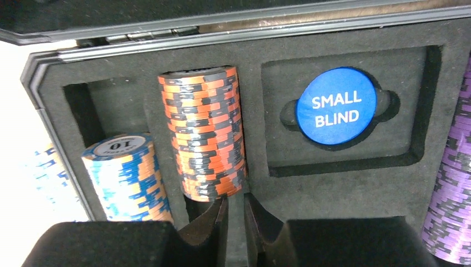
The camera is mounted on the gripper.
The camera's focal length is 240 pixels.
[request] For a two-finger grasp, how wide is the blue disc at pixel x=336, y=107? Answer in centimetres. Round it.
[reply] 5 centimetres
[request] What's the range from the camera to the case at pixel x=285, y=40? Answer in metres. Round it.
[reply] 0.12 metres
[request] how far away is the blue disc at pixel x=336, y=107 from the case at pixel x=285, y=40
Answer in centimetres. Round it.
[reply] 6 centimetres
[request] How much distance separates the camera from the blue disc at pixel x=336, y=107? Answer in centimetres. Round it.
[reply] 15 centimetres
